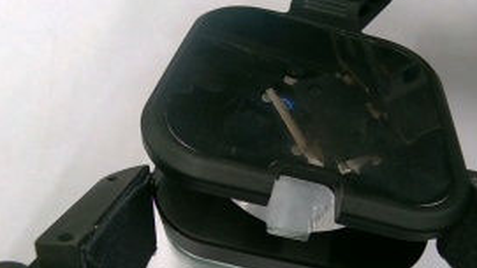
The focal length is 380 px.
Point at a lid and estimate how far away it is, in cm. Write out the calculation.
Pixel: (298, 99)
Edge pixels: (159, 83), (461, 154)
Size in pixels = √((461 - 159)² + (154 - 83)²) = 310 px
Actual size ≈ 6.9 cm
Depth = focal length · actual size / size in pixels = 380 · 6.9 / 310 = 8.5 cm
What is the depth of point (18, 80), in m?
0.202
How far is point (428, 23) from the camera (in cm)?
25.8
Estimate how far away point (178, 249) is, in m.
0.092
